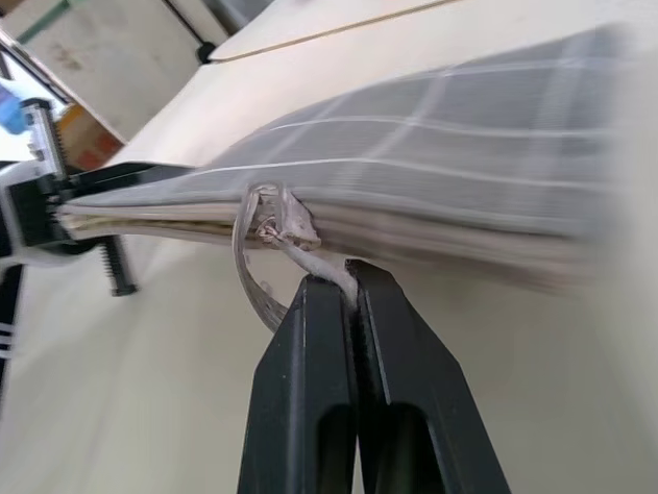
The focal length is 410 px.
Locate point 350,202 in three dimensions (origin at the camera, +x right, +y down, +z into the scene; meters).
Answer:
(0.005, -0.010, 0.094)

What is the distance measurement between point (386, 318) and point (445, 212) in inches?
1.19

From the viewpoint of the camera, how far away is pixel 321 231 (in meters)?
0.10

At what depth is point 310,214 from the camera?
98 millimetres

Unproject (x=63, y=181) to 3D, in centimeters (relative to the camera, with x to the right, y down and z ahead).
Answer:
(-14.0, -3.4, 21.3)

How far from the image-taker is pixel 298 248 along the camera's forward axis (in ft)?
0.30

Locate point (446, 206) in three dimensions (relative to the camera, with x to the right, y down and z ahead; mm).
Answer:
(25, -9, 88)

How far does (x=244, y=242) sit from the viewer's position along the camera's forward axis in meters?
0.11

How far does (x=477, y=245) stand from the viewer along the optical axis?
0.08m

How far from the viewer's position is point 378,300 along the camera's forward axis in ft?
0.24

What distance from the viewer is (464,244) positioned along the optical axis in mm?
85

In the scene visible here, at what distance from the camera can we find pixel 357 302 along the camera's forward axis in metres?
0.07

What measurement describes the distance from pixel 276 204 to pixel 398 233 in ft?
0.10

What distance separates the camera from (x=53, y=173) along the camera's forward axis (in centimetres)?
21.3

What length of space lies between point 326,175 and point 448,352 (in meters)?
0.06

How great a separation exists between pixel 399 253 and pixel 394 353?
3.6 centimetres

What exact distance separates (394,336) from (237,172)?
8.5 cm
